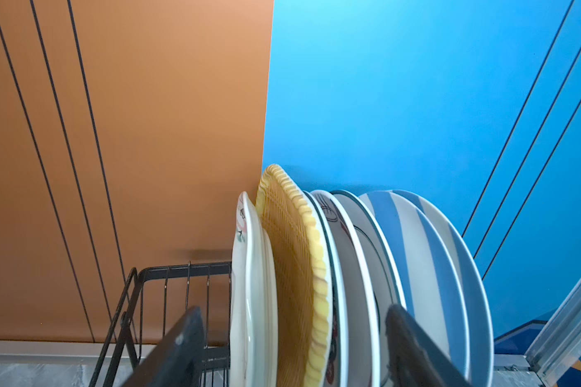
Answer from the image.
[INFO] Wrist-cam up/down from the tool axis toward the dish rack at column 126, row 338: Down
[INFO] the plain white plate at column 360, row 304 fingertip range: 9.3 cm
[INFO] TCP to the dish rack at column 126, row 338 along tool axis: 10.8 cm
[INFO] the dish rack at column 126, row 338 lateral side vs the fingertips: Left
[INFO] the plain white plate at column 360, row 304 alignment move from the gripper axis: Right 3.9 cm, then down 6.3 cm
